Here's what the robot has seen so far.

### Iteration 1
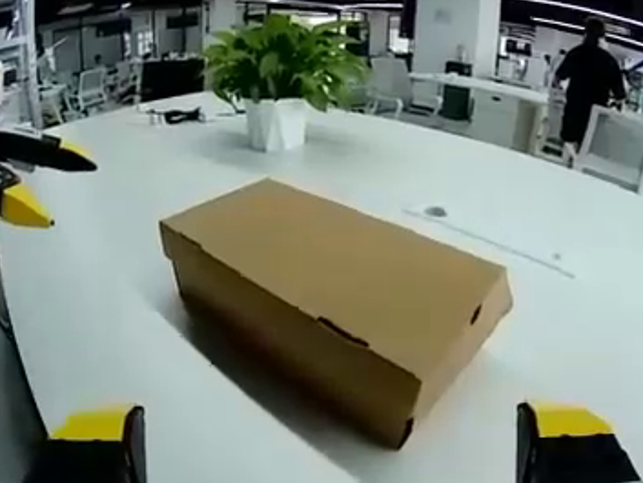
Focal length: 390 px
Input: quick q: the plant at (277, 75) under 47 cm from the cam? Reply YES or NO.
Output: NO
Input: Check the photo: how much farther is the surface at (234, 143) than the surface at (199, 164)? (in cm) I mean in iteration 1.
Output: 14.8 cm

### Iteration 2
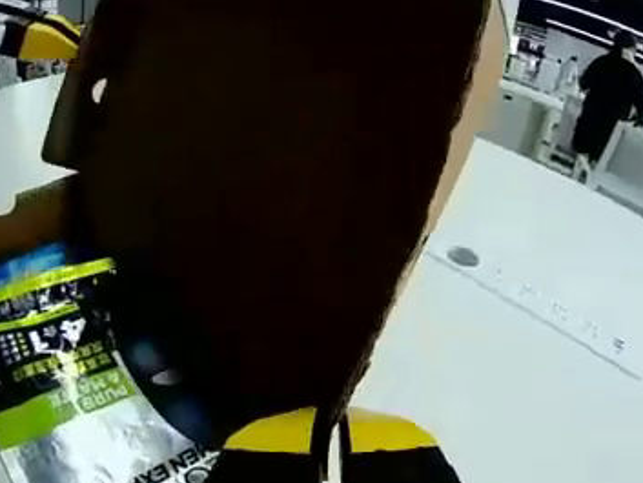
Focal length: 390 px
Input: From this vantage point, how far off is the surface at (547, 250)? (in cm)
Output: 47.2 cm

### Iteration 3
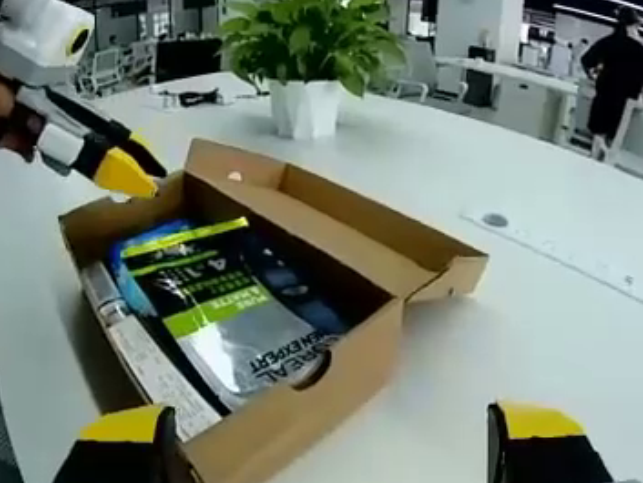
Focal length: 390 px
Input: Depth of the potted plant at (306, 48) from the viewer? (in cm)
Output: 65.1 cm
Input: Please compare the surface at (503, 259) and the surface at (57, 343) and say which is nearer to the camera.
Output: the surface at (57, 343)
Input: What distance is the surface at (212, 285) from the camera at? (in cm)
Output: 25.5 cm
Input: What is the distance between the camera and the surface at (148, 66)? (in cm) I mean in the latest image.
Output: 532.6 cm
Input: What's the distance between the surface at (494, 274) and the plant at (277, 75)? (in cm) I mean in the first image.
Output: 66.6 cm
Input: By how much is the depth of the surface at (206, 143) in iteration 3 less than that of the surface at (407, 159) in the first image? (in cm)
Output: 44.2 cm
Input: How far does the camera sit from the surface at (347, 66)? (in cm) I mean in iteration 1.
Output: 81.7 cm
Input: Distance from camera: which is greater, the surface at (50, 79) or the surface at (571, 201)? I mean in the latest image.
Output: the surface at (571, 201)
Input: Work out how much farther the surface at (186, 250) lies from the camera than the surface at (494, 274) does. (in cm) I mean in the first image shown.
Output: 5.7 cm
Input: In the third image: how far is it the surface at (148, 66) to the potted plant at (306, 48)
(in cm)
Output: 598.3 cm
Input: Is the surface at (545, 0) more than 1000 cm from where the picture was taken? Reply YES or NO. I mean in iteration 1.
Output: NO
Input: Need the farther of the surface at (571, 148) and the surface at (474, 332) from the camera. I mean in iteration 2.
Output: the surface at (571, 148)
